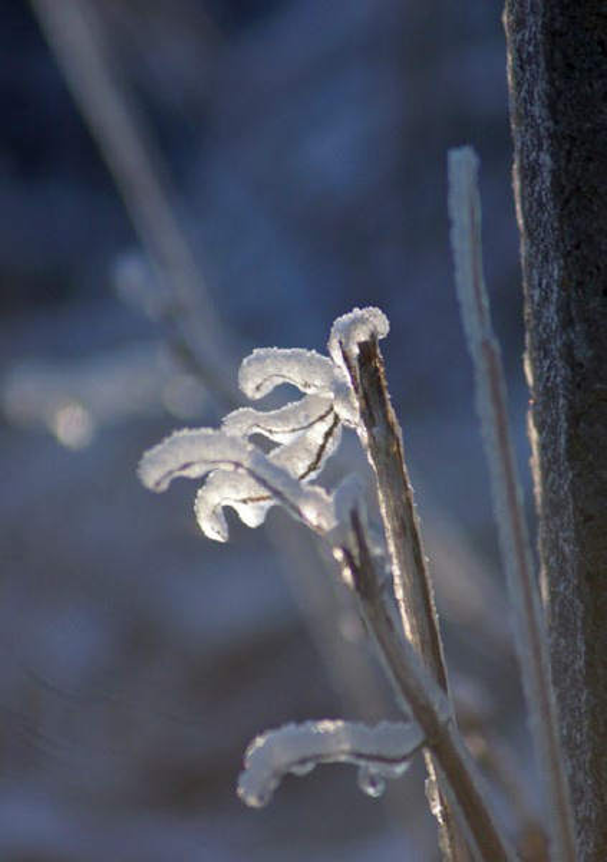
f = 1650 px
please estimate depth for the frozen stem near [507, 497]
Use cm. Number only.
27.7
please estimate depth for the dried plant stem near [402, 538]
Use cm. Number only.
27.0
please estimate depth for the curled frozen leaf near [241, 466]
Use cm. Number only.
25.5
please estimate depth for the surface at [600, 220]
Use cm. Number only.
25.2
